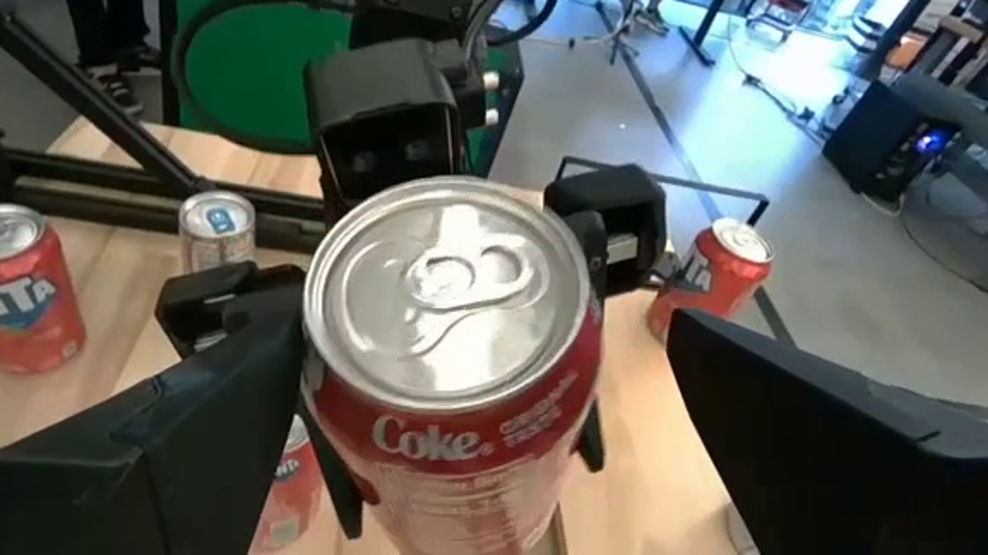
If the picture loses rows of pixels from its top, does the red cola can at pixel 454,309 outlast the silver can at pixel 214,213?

yes

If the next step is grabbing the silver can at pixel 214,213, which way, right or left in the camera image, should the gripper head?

left

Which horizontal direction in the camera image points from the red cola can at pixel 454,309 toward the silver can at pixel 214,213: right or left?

left

